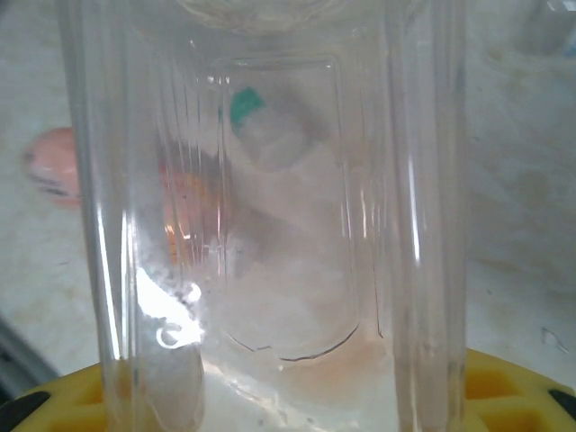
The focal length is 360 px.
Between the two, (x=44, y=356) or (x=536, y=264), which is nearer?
(x=536, y=264)

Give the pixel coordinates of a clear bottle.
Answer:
(271, 180)

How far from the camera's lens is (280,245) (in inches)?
10.20

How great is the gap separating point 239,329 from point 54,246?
0.697 feet

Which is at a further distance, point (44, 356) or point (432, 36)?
point (44, 356)

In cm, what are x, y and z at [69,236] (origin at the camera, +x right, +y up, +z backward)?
(-20.6, -1.5, -33.1)

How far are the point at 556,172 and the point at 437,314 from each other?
0.114m

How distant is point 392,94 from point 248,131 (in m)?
0.109

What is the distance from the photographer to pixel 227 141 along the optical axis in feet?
0.907

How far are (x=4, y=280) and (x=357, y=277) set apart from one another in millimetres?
345

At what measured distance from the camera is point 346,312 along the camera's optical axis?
0.239 m

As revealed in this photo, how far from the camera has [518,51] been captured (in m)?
0.236

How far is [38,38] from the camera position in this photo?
1.354 feet

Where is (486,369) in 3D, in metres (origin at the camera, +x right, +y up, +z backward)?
(0.039, -0.030, -0.069)

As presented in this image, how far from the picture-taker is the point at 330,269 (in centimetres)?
24.8

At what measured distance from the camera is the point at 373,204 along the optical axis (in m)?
0.246

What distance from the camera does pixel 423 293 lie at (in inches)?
8.80

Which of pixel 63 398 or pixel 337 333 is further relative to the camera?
pixel 337 333
